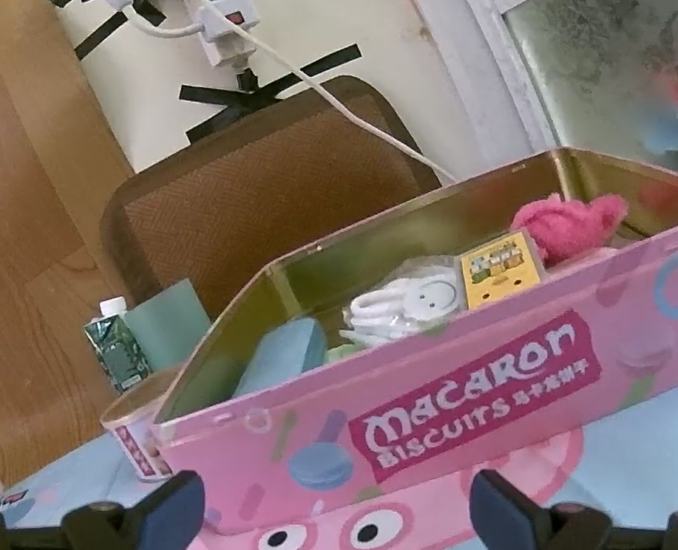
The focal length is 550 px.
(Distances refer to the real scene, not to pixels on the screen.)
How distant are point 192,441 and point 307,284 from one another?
0.204 m

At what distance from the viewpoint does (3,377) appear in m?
0.501

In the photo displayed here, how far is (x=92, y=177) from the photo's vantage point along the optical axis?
493 millimetres

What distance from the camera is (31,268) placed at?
49.1cm

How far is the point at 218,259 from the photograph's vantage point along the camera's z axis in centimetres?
50.2

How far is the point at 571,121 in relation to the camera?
504 millimetres

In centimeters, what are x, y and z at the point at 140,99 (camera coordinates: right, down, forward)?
(-19.7, -18.1, 50.4)

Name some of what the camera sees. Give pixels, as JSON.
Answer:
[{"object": "small yellow pack", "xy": [500, 271]}, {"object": "pink fluffy cloth", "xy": [567, 223]}, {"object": "bagged white cable", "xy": [408, 308]}, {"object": "open pink macaron-biscuit tin", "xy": [497, 393]}]

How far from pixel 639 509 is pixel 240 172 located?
0.438 m

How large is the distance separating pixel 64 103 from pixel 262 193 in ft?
0.737

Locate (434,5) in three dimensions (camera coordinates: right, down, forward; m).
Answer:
(0.104, -0.304, 0.552)

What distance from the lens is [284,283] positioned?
0.409 meters

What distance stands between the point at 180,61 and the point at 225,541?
1.493 feet

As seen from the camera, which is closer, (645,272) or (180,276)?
(645,272)

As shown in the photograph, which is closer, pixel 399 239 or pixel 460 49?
pixel 399 239

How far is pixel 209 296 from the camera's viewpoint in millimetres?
501

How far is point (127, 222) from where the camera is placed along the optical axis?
1.580ft

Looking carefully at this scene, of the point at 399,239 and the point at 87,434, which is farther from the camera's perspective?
the point at 87,434
